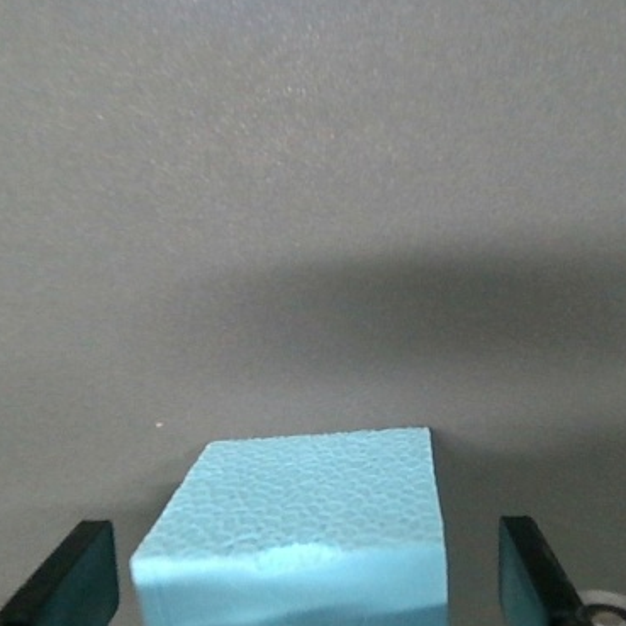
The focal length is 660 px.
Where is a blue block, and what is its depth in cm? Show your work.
Pixel: (290, 572)
Opposite edges: (135, 581), (445, 569)
Size in the image = √((445 − 135)² + (581 − 569)²) = 310 px
Real size ≈ 5.4 cm
Distance = focal length × real size / size in the image = 660 × 5.4 / 310 = 11.5 cm
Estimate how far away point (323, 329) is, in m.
0.167
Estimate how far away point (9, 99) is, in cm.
16.1
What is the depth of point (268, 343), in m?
0.168
